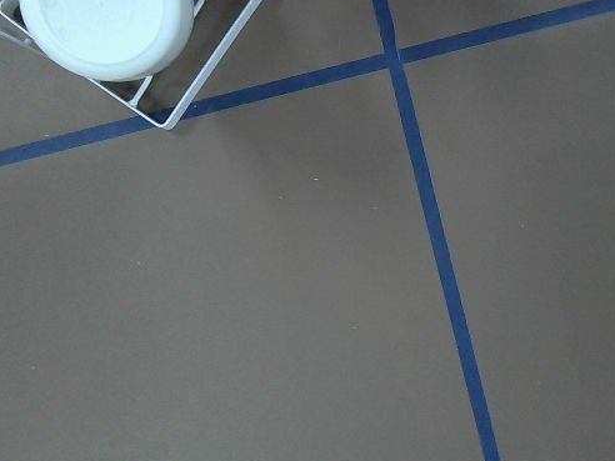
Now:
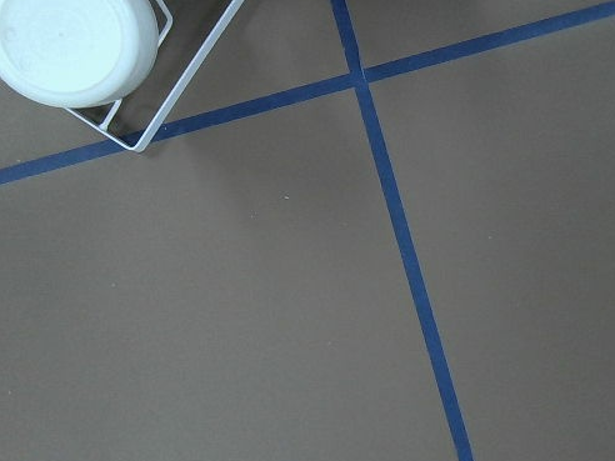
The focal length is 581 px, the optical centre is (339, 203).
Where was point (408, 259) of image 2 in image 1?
[438, 245]
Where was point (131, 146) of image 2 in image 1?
[161, 124]
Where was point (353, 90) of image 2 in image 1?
[387, 71]
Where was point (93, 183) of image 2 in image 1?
[121, 159]
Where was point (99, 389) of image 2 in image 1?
[124, 366]
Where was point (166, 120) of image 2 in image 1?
[196, 97]
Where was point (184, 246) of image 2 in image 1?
[212, 226]
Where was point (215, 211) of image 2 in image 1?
[244, 191]
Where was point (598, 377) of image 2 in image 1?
out of view
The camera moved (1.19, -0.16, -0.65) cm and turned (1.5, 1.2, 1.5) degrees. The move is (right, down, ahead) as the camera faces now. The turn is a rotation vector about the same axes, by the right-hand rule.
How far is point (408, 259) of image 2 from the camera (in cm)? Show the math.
In image 1: (438, 245)
Lens distortion: small
Corrected for the turn = (438, 245) rotated by (-1.5, -1.2, -1.5) degrees = (427, 258)
Parallax in x = 427 - 408 = 19 px
Pixels from centre = 427 - 339 = 88 px
Depth = (focal length * move right - pixels from centre * move ahead) / parallax = (581 * 1.19 - 88 * (-0.65)) / 19 = (691.39 - (-57.2)) / 19 = 748.59 / 19 = 39.4 cm
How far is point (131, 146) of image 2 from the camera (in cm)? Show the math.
In image 1: (161, 124)
Lens distortion: small
Corrected for the turn = (161, 124) rotated by (-1.5, -1.2, -1.5) degrees = (146, 144)
Parallax in x = 146 - 131 = 15 px
Pixels from centre = 146 - 339 = -193 px
Depth = (focal length * move right - pixels from centre * move ahead) / parallax = (581 * 1.19 - (-193) * (-0.65)) / 15 = (691.39 - 125.45) / 15 = 565.94 / 15 = 37.7 cm
